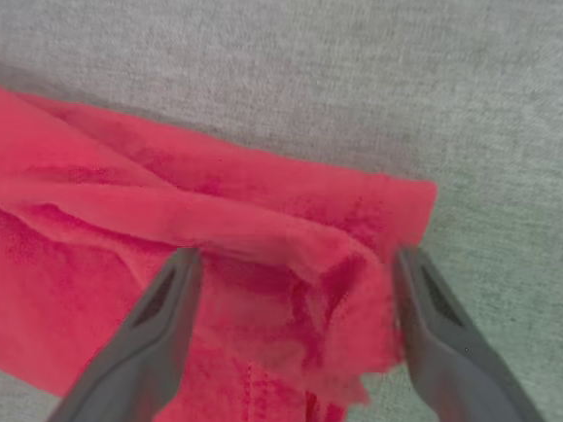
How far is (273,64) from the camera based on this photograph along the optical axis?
148 millimetres

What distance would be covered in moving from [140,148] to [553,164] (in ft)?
0.395

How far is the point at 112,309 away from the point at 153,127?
0.059 m

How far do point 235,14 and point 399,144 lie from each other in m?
0.066

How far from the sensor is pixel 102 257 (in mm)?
151

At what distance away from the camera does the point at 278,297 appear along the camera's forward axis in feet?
0.416

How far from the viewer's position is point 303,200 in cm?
13.1

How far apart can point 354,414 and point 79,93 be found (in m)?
0.139

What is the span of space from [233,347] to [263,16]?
0.326ft

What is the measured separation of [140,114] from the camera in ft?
0.520

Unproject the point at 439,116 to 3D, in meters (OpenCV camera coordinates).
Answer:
(0.046, -0.028, 0.138)

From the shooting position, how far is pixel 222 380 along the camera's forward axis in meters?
0.142

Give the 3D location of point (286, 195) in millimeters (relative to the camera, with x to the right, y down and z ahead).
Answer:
(1, -4, 132)

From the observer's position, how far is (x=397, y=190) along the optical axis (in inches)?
4.95

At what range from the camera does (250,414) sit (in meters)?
0.140

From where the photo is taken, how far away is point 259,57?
0.488 feet

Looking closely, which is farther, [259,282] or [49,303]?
[49,303]

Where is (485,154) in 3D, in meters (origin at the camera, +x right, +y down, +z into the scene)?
(0.058, -0.016, 0.136)

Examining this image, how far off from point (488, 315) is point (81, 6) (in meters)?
0.165
